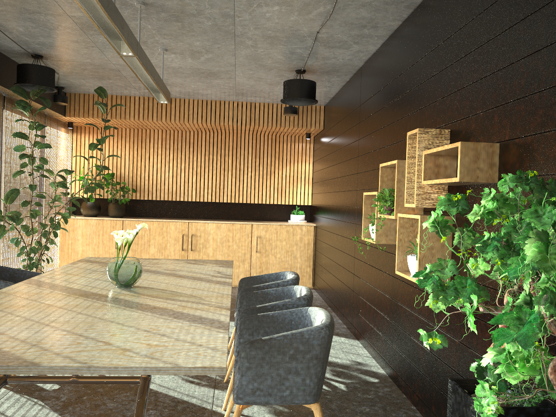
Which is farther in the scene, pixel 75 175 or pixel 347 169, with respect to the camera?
pixel 75 175

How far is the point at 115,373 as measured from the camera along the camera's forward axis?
2.17 meters

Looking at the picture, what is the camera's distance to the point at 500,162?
2857mm

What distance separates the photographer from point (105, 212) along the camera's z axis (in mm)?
9922

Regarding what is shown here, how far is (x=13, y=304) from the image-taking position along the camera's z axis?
130 inches

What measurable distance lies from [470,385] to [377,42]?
4.05m

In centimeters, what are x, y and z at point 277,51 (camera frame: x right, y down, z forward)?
(-1, -188, 579)

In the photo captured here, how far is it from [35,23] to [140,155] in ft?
15.6

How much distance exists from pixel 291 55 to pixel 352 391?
3.89m

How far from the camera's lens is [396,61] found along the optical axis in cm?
484

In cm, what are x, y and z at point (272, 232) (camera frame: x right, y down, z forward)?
(-11, 47, 941)

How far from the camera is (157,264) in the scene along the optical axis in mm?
5544

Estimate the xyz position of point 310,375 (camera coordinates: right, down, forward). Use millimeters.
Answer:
(207, 1051, 3031)

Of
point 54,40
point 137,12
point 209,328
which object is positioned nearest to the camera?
point 209,328

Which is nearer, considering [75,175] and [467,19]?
[467,19]

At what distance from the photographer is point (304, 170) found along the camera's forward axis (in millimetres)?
10048

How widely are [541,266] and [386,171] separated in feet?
10.3

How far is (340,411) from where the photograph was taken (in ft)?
12.9

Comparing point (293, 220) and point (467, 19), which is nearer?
point (467, 19)

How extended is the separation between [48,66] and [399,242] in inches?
221

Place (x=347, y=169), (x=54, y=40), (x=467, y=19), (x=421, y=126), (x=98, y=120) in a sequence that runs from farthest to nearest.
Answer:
(x=98, y=120)
(x=347, y=169)
(x=54, y=40)
(x=421, y=126)
(x=467, y=19)

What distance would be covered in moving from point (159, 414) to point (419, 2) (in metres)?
4.09

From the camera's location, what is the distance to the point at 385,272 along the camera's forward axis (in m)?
4.99
